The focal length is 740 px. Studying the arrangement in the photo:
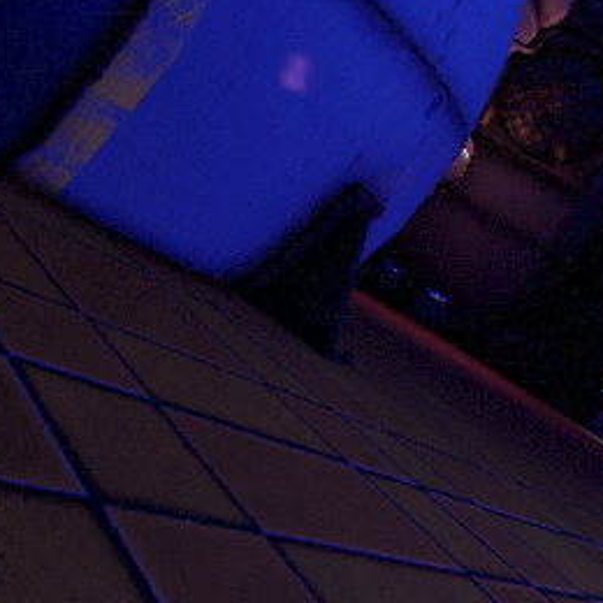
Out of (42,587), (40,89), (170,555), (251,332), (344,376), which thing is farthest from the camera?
(344,376)

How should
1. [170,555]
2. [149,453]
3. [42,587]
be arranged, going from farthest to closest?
[149,453] > [170,555] > [42,587]

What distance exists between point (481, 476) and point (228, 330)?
57.1 inches

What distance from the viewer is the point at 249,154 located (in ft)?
12.7

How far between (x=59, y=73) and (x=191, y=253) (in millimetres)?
1360

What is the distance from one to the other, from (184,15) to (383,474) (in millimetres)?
2106

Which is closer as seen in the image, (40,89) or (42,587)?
(42,587)

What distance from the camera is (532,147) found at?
24.8 meters

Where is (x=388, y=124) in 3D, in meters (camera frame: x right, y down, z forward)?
(0.48, -1.05, 4.38)

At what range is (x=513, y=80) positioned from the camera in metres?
24.5

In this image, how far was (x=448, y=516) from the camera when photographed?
8.99 feet

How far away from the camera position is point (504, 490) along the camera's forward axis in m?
3.98

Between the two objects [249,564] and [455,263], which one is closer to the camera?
[249,564]

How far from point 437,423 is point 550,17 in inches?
672

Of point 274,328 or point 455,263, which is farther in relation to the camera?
point 455,263

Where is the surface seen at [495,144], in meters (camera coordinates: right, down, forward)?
(5.89, -5.09, 24.50)

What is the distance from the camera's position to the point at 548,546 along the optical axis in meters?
3.37

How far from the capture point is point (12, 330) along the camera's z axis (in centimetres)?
165

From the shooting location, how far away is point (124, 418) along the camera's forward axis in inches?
63.8

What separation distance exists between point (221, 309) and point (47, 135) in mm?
1213

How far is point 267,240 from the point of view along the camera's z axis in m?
4.47

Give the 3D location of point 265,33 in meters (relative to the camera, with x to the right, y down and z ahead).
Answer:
(-0.17, -1.30, 3.48)

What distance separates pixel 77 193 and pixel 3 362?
2357mm
